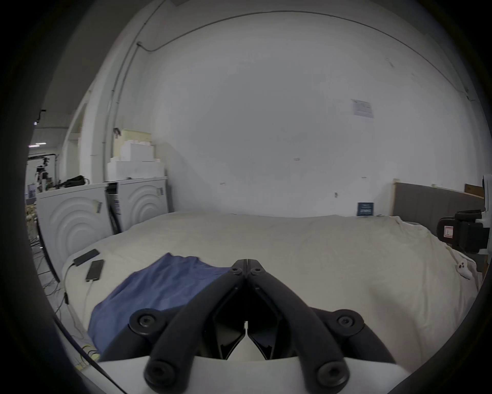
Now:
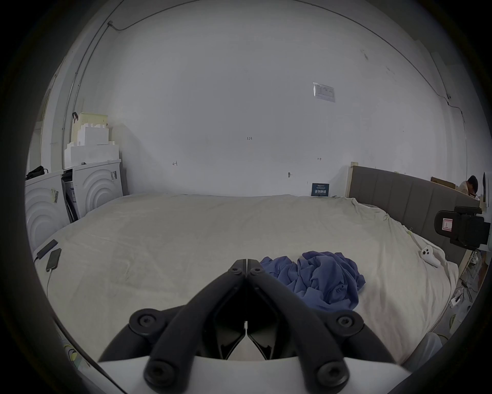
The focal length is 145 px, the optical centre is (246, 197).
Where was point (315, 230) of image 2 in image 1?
[367, 251]
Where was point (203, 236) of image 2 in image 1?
[264, 258]
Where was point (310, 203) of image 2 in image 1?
[357, 223]
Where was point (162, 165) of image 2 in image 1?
[209, 184]
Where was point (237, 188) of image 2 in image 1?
[285, 209]
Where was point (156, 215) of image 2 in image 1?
[210, 235]
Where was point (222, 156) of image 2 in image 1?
[271, 177]
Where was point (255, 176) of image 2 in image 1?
[303, 197]
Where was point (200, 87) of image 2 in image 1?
[244, 108]
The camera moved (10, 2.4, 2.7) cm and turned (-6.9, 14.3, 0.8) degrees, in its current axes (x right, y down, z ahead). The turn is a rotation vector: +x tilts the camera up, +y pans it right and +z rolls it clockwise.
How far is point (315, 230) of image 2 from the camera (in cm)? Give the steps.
In image 1: (367, 251)
Lens distortion: too large to triangulate
Depth ≈ 58.7 cm
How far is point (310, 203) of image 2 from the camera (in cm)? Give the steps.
In image 1: (357, 223)
Lens distortion: too large to triangulate
Depth ≈ 96.6 cm
